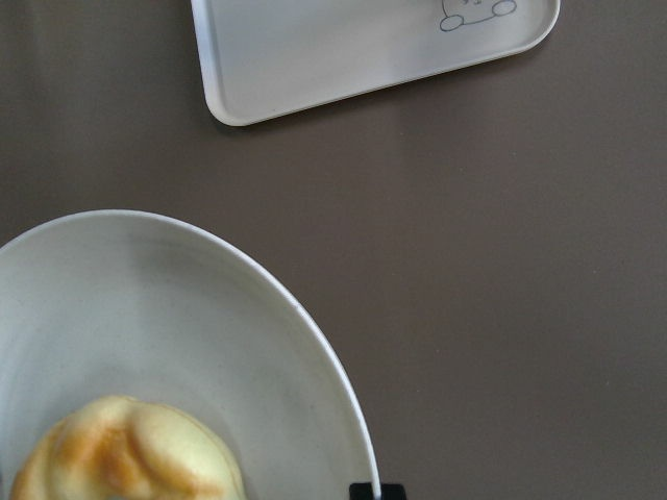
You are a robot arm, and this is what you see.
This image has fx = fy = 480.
> Point (218, 24) — depth, in centimetres? Reply in plain English.
Around 45.3cm.
> Straight-line distance, point (461, 54) to point (578, 414), in centimetres? Reply in plain English.
Straight line: 29.6cm.
> distance camera point (578, 414)
I need it in centimetres. Reply in plain English.
I'd estimate 36.7cm.
> If I'm looking through this camera, how far away is point (625, 285), in centimetres? Reply in plain English.
It's roughly 35.8cm from the lens.
> Do you think point (71, 393) or point (461, 54) is closer to the camera? Reply in plain English.
Point (71, 393) is the nearer one.
> how far away is point (199, 100) from the camera in this shot
I need it in centimetres. Reply in plain English.
Looks like 46.1cm.
> point (44, 477) further than 10cm from cam
True or false?
True
> How far is point (44, 477) to point (71, 393), in centimetres? Reply in plain English.
About 3.7cm, straight-line.
